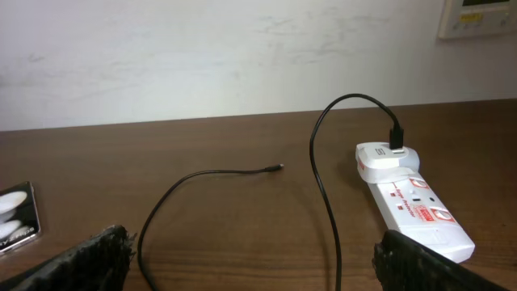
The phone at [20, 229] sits 42.7 cm from the gripper's fingertips.
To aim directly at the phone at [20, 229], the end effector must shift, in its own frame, down.
